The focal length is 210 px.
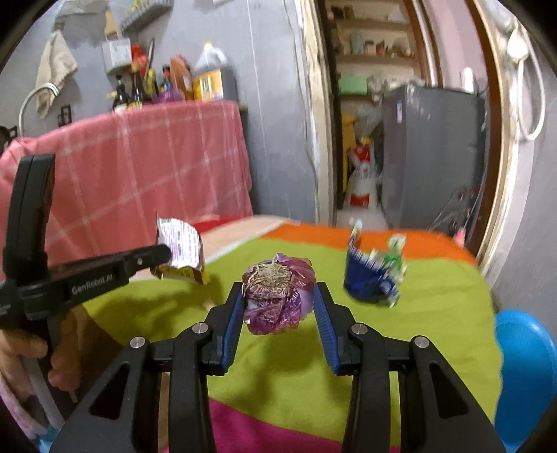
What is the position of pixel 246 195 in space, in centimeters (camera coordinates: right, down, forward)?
(-9.0, -11.3, 64.0)

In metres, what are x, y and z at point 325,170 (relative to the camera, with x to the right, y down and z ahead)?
(0.158, -0.197, 0.653)

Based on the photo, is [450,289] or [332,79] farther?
[332,79]

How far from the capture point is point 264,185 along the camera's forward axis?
2.402 ft

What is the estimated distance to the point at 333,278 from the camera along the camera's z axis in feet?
0.74

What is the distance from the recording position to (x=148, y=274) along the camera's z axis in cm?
24.3

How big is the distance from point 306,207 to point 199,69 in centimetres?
60.0

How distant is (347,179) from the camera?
151.3 cm

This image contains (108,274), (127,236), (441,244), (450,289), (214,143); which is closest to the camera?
(108,274)

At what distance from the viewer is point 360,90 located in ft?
4.29

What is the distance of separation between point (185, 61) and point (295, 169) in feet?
1.96

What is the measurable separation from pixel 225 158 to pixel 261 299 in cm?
49.0

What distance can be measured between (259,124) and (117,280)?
2.117 ft

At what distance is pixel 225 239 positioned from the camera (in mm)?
314

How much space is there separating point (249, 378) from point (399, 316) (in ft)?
0.45

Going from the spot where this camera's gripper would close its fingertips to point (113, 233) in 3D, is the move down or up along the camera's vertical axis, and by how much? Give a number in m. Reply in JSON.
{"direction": "up", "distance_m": 0.035}

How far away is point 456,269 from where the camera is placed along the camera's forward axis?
18.2 cm

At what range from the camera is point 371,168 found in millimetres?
1390

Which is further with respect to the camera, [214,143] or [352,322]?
[214,143]

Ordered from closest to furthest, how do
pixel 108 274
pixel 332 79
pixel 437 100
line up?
pixel 108 274
pixel 437 100
pixel 332 79

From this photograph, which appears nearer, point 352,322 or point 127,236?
point 352,322

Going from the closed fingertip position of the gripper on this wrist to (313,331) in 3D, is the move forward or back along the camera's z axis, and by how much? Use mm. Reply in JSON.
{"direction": "forward", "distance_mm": 42}

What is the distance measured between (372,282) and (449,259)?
0.13m

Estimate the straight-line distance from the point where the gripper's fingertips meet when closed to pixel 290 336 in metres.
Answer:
0.07

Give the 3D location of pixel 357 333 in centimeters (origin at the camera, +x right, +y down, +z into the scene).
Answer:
(3.1, 3.9, 7.2)

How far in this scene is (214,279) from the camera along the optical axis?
243mm

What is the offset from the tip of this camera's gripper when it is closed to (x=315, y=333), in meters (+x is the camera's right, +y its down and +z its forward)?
(0.033, 0.051, 0.039)
